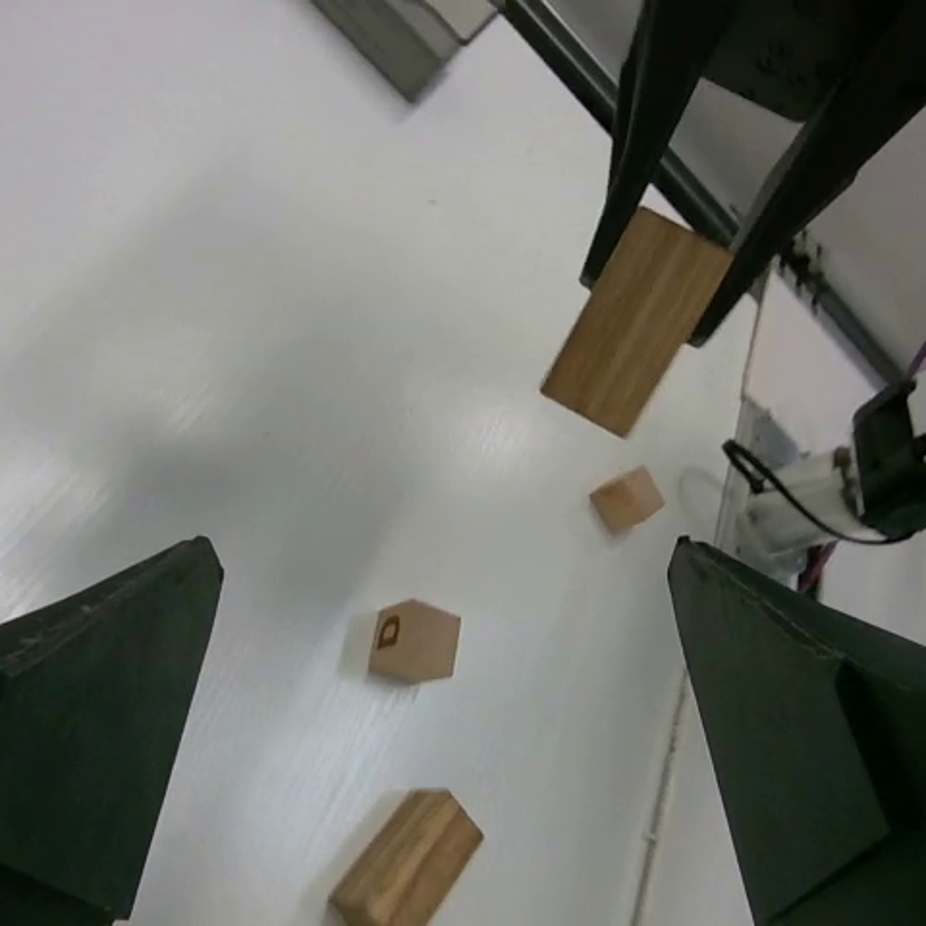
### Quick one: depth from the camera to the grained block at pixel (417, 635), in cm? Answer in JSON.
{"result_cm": 34.9}

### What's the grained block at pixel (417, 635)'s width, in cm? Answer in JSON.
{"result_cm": 4.0}

